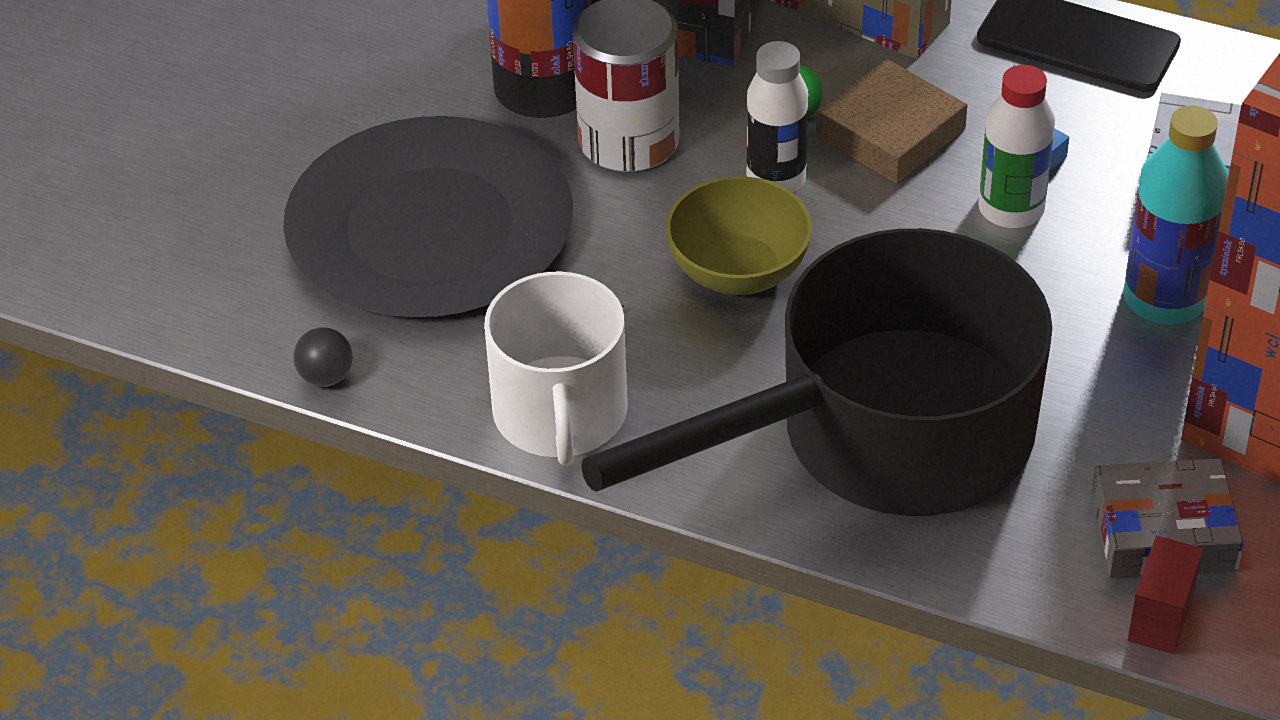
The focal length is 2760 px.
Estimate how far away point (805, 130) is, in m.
1.948
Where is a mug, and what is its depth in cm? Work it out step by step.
Location: (556, 339)
Opposite edges: (489, 371), (625, 366)
Size in the image = √((625 − 489)² + (371 − 366)²) = 136 px
True size ≈ 8.8 cm
Distance = focal length × true size / size in the image = 2760 × 8.8 / 136 = 178.6 cm
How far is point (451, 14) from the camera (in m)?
2.125
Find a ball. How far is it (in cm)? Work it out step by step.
Location: (323, 356)
Opposite edges: (310, 330), (336, 382)
Size in the image = √((336 − 310)² + (382 − 330)²) = 58 px
True size ≈ 3.9 cm
Distance = focal length × true size / size in the image = 2760 × 3.9 / 58 = 185.6 cm
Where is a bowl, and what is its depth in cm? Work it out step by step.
Location: (738, 234)
Opposite edges: (667, 235), (810, 235)
Size in the image = 810 − 667 = 143 px
True size ≈ 9.9 cm
Distance = focal length × true size / size in the image = 2760 × 9.9 / 143 = 191.1 cm
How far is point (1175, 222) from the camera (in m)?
1.814
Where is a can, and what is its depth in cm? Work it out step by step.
Location: (627, 84)
Opposite edges: (575, 86), (678, 84)
Size in the image = √((678 − 575)² + (86 − 84)²) = 103 px
True size ≈ 7.3 cm
Distance = focal length × true size / size in the image = 2760 × 7.3 / 103 = 195.6 cm
